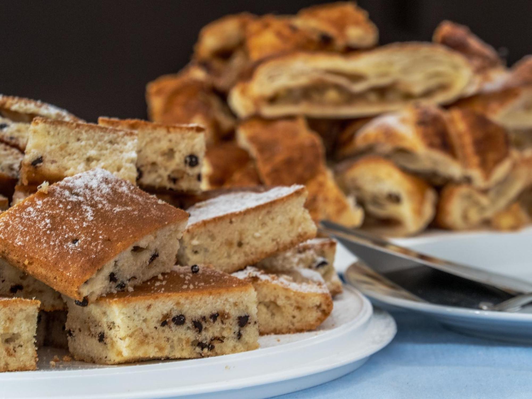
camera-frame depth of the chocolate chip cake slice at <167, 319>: 27.3cm
